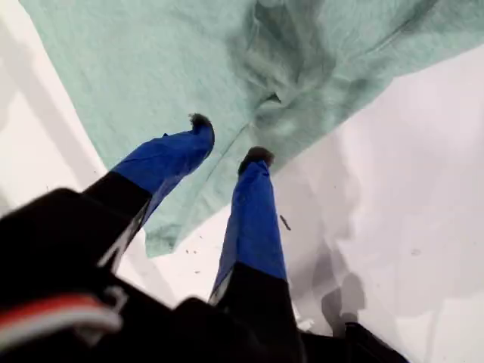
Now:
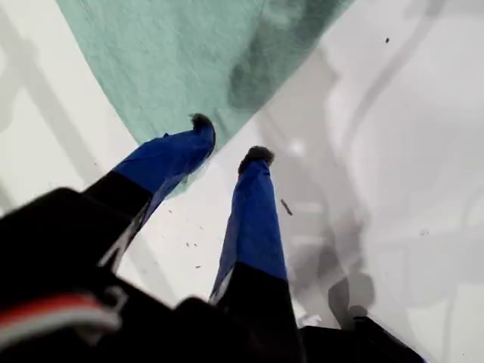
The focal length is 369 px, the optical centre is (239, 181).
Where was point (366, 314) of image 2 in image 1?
[356, 321]
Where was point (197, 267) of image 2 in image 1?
[196, 272]
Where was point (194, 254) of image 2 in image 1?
[194, 260]
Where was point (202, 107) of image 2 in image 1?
hidden
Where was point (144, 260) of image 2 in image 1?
[143, 264]
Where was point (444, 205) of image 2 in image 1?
[435, 227]
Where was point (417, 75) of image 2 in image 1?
[417, 108]
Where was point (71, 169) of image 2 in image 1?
[70, 175]
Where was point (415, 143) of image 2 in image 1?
[411, 170]
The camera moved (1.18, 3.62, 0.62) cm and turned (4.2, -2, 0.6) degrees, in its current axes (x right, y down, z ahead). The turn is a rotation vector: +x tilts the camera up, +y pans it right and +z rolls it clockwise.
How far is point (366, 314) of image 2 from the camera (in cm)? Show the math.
Same point in image 1: (356, 321)
Lens distortion: small
Without the rotation = (356, 321) rotated by (-4.2, 2, -0.6) degrees = (376, 353)
Disparity in y = 353 - 314 = 39 px
Pixels from centre = 353 - 181 = 172 px
Depth = (focal length * move down - pixels from centre * move ahead) / disparity = (369 * 3.62 - 172 * 0.62) / 39 = (1335.78 - 106.64) / 39 = 1229.14 / 39 = 31.5 cm
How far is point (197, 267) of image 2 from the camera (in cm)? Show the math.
Same point in image 1: (196, 272)
Lens distortion: small
Without the rotation = (196, 272) rotated by (-4.2, 2, -0.6) degrees = (209, 301)
Disparity in y = 301 - 267 = 34 px
Pixels from centre = 301 - 181 = 120 px
Depth = (focal length * move down - pixels from centre * move ahead) / disparity = (369 * 3.62 - 120 * 0.62) / 34 = (1335.78 - 74.4) / 34 = 1261.38 / 34 = 37.1 cm
